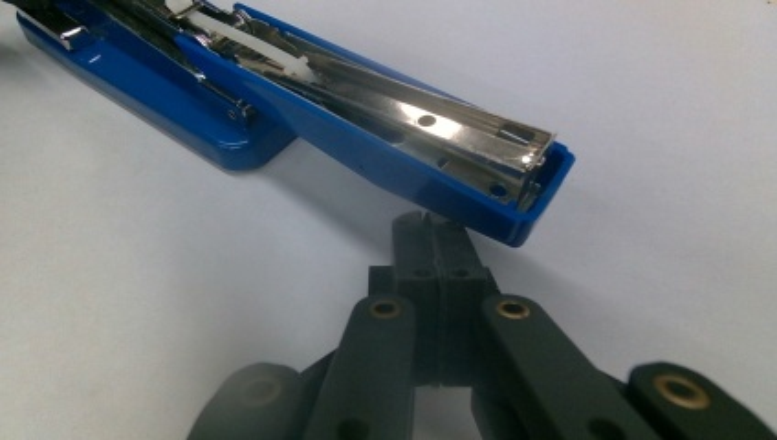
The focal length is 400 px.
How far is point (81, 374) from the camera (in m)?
0.096
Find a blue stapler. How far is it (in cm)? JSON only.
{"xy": [233, 79], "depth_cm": 11.3}
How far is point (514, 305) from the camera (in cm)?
6.9
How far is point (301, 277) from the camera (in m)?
0.111
